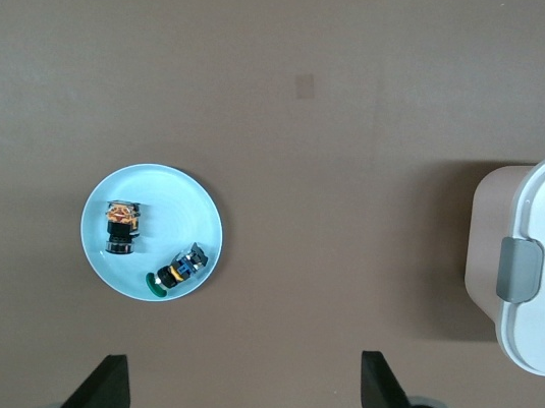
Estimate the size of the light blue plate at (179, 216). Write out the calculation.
Physical size ≈ 18.5 cm
Opposite edges: (101, 182), (202, 283)
Size in the image = √((202 − 101)² + (283 − 182)²) = 143 px
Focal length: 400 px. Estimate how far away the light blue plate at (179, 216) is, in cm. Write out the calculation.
Depth = focal length × physical size ÷ size in the image = 400 × 18.5 ÷ 143 = 51.7 cm
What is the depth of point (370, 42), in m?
0.491
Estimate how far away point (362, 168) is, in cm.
51.9
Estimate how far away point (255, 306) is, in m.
0.553
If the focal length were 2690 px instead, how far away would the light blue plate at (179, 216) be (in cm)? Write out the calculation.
Depth = focal length × physical size ÷ size in the image = 2690 × 18.5 ÷ 143 = 348.0 cm
